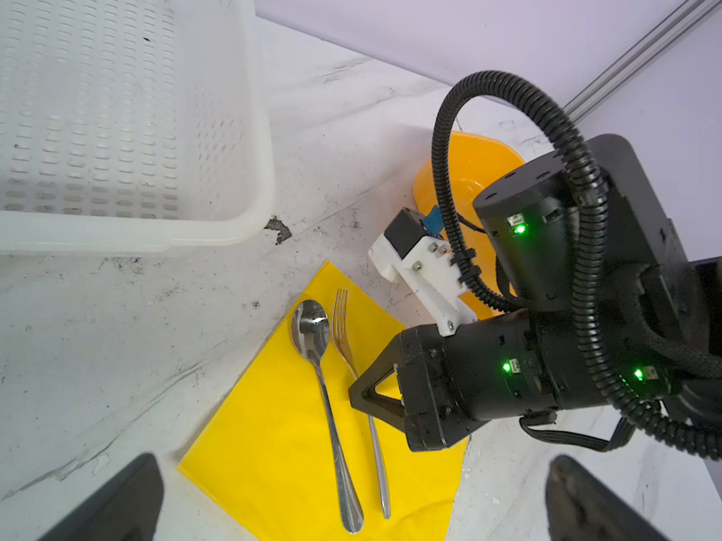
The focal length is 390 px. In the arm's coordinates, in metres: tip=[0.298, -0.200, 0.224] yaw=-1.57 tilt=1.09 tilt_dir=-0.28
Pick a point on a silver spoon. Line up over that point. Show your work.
Silver spoon: pixel (309, 325)
Going straight down, the gripper lands at: (208, 503)
Gap right in the image ≈ 0.053 m
Gap up in the image ≈ 0.117 m
Image right, in the arm's axes = (cos(yaw), sin(yaw)) = (cos(-1.57), sin(-1.57)) = (0.001, -1.000)
Image up, in the arm's axes = (-sin(yaw), cos(yaw)) = (1.000, 0.001)
Move = gap right × image right + gap up × image up = 0.053 × (0.001, -1.000) + 0.117 × (1.000, 0.001) = (0.117, -0.053) m
Target = tip + move = (0.298, -0.200) + (0.117, -0.053) = (0.415, -0.253) m
Distance to move = √(0.117² + (-0.053)²) = 0.128 m
Lined up to begin with (within 0.02 m)? 0.128 ≥ 0.02, so no
